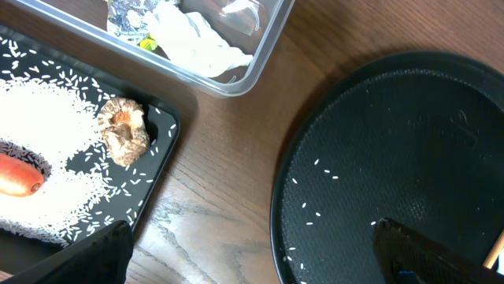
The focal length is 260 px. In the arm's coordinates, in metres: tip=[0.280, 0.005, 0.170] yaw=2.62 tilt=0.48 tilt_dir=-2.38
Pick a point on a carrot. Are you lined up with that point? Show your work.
Carrot: at (21, 180)
Going straight down, the gripper lands at: (228, 174)
Offset right in the picture ≈ -0.189 m
Offset up in the picture ≈ -0.001 m
Picture right, in the arm's axes = (cos(yaw), sin(yaw)) = (cos(2.62), sin(2.62)) = (-0.867, 0.498)
Picture up, in the arm's axes = (-sin(yaw), cos(yaw)) = (-0.498, -0.867)
Move = offset right × picture right + offset up × picture up = -0.189 × (-0.867, 0.498) + (-0.001) × (-0.498, -0.867) = (0.164, -0.093) m
Goal = tip + move = (0.280, 0.005) + (0.164, -0.093) = (0.444, -0.088) m
Distance to move = √(0.164² + (-0.093)²) = 0.189 m
Lined up (within 0.02 m)? 0.189 ≥ 0.02, so no
